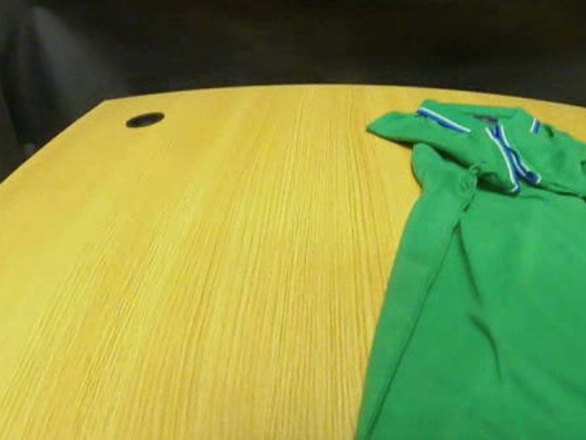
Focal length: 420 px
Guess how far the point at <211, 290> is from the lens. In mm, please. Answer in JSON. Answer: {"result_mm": 230}
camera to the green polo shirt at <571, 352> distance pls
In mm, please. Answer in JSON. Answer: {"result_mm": 160}
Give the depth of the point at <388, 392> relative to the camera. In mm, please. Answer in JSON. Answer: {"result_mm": 159}
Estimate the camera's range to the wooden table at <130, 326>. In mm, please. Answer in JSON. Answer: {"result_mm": 210}
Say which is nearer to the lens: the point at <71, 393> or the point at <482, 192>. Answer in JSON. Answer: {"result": "point at <71, 393>"}
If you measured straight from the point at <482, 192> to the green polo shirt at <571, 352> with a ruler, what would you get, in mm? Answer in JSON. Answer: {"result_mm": 155}
